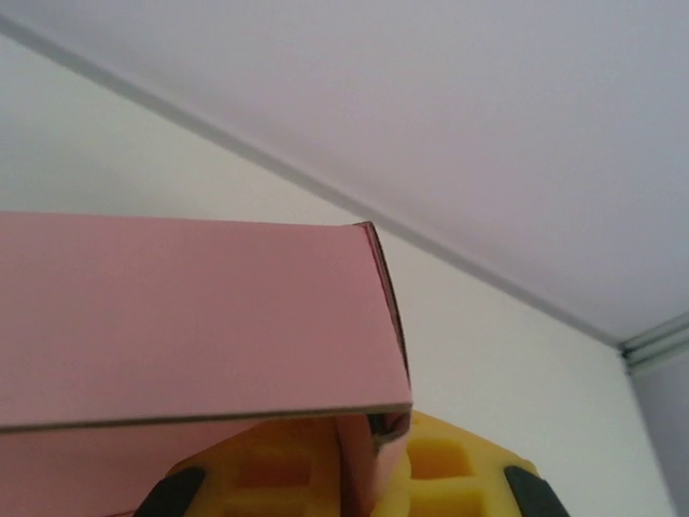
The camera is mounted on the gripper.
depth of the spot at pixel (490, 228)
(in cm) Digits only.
51.9
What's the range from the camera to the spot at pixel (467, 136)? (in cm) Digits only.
43.8
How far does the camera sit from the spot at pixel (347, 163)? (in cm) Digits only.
48.4
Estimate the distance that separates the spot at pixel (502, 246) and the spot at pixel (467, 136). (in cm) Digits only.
16.6
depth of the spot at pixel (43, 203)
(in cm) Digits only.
31.6
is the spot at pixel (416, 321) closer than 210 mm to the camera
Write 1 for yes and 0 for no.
0
